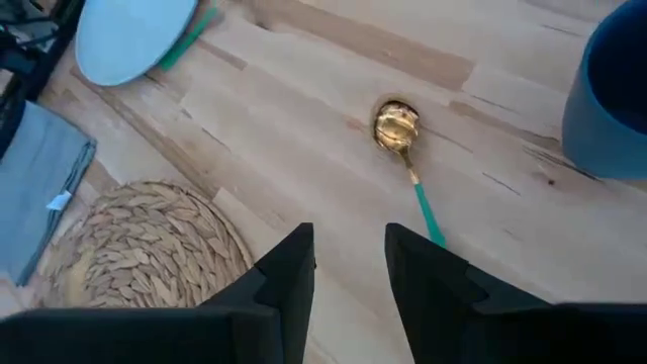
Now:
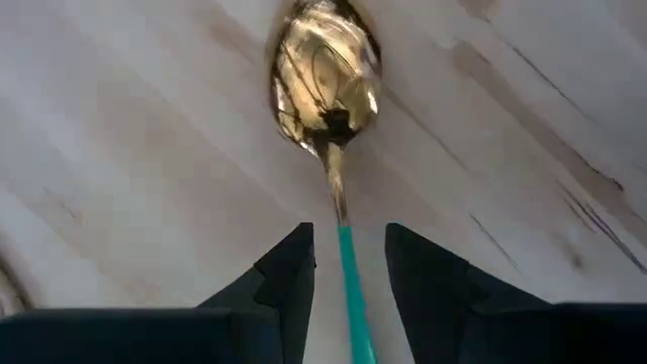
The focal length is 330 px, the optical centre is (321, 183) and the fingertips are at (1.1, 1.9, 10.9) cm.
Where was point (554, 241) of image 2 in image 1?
[534, 176]
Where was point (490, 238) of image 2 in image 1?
[498, 182]
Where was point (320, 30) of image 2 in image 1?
[392, 116]
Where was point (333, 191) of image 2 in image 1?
[410, 171]
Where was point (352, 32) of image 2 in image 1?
[406, 112]
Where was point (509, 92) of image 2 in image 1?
[482, 115]
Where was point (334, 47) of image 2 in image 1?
[399, 120]
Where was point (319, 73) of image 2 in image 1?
[394, 129]
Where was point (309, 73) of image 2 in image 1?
[389, 130]
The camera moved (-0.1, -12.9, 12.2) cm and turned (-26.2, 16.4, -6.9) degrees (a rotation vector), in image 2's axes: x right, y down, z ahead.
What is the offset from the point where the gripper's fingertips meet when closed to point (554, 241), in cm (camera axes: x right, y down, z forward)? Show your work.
Match in image 1: (534, 176)
Lens distortion: small
Corrected for the turn = (534, 176) rotated by (26.2, -16.4, 6.9) degrees = (439, 44)
Disparity in y = 44 - 241 = -197 px
Pixels from centre = 44 - 183 = -139 px
Depth = (focal length * move down - pixels from centre * move ahead) / disparity = (330 * (-12.9) - (-139) * 12.2) / (-197) = (-4257 - (-1695.8)) / (-197) = -2561.2 / (-197) = 13.0 cm
Right of the camera = (x - centre x) * depth / focal length = (554 - 321) * 13.0 / 330 = 9.2 cm
Down from the camera = (y - centre y) * depth / focal length = (241 - 183) * 13.0 / 330 = 2.3 cm
Offset = (right, down, depth) - fingertips = (9.2, 2.3, 13.0) - (1.1, 1.9, 10.9) = (8.1, 0.4, 2.1) cm
Between the fingers? no
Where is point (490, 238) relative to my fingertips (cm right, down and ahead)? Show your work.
Match in image 1: (498, 182)
Lens distortion: small
Corrected for the turn = (498, 182) rotated by (26.2, -16.4, 6.9) degrees = (408, 45)
Disparity in y = 45 - 238 = -193 px
Pixels from centre = 45 - 183 = -138 px
Depth = (focal length * move down - pixels from centre * move ahead) / disparity = (330 * (-12.9) - (-138) * 12.2) / (-193) = (-4257 - (-1683.6)) / (-193) = -2573.4 / (-193) = 13.3 cm
Right of the camera ~ 6.9 cm
Down from the camera ~ 2.3 cm
Offset = (right, down, depth) - fingertips = (6.9, 2.3, 13.3) - (1.1, 1.9, 10.9) = (5.8, 0.4, 2.4) cm
Between the fingers? no
